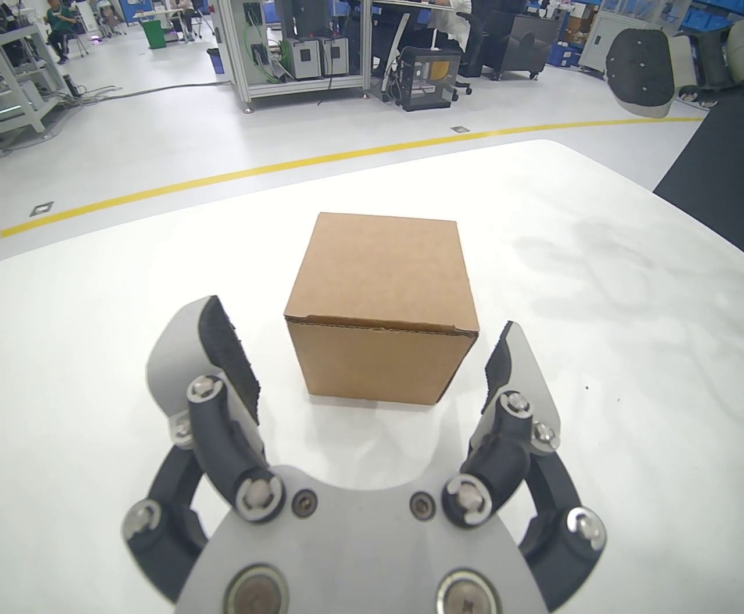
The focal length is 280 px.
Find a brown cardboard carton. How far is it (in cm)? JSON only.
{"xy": [381, 316], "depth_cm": 11.4}
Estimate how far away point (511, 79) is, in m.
3.475
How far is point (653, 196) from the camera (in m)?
0.353
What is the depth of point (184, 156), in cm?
183.5
